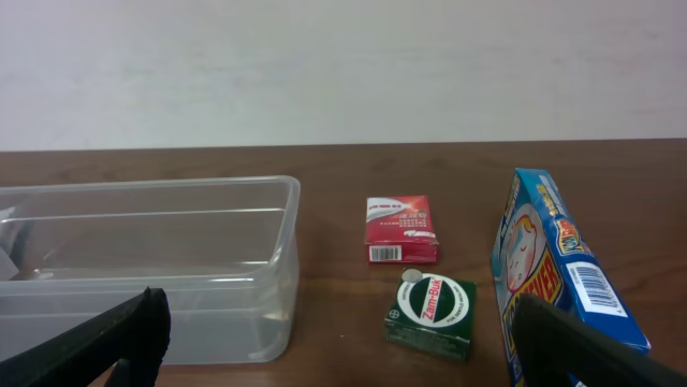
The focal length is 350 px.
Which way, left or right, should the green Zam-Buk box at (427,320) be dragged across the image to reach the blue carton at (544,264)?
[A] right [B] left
[A] right

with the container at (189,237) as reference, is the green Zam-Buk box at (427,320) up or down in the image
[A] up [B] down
[B] down

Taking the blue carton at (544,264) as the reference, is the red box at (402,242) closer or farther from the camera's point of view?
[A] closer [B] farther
[B] farther

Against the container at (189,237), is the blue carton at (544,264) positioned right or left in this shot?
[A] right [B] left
[A] right

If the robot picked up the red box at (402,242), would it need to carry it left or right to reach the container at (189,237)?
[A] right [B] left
[B] left

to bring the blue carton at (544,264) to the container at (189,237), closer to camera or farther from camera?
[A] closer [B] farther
[B] farther

